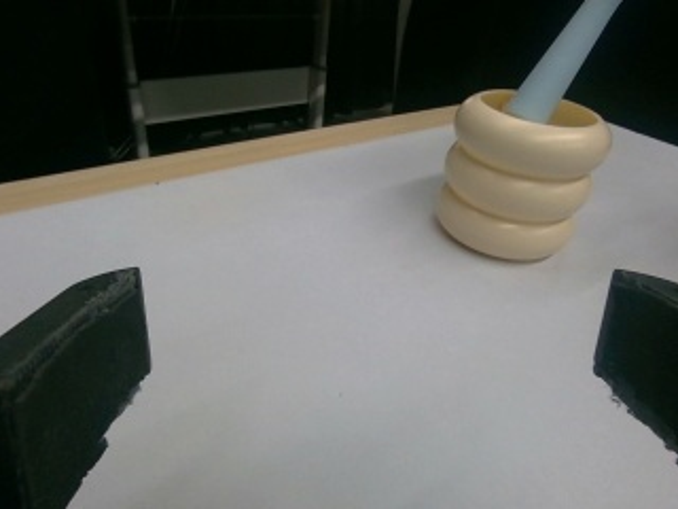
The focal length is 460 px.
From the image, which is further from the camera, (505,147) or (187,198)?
(187,198)

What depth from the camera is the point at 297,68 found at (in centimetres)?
186.1

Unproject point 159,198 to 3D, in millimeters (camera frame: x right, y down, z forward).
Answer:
(-142, -45, 362)

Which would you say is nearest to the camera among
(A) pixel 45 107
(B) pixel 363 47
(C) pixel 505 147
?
(C) pixel 505 147

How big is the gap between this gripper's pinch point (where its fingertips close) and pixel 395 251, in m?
0.225

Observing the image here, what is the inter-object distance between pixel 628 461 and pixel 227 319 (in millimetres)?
213

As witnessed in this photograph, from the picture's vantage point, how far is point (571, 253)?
1.172ft

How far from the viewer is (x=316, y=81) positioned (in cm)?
189.6

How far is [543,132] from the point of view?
0.932ft

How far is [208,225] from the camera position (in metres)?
0.337

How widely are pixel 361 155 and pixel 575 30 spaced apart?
0.218 metres

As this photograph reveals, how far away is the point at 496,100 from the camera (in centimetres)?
34.8

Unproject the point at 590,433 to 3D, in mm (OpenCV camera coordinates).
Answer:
(123, 88, 226)

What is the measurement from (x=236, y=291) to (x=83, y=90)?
123.0cm

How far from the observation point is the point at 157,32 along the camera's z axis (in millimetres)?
1550

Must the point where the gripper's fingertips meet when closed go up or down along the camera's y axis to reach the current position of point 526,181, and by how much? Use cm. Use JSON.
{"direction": "up", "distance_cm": 5.5}

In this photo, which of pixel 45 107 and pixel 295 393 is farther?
pixel 45 107

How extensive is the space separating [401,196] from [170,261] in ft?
0.670

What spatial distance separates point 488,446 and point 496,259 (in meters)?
0.158

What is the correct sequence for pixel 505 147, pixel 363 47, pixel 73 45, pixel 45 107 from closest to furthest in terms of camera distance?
pixel 505 147, pixel 73 45, pixel 45 107, pixel 363 47

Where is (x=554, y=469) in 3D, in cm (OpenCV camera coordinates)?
(9.7, 9.7, 20.8)

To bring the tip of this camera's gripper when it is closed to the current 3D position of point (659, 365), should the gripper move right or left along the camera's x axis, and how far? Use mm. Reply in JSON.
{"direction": "right", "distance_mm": 45}

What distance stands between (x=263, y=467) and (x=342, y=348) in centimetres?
7.8

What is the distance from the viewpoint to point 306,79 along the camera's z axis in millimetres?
1909

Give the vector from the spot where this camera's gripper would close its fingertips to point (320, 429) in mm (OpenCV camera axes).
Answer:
(-16, 73, 98)

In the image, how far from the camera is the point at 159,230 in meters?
0.327

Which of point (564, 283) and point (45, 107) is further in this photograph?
point (45, 107)
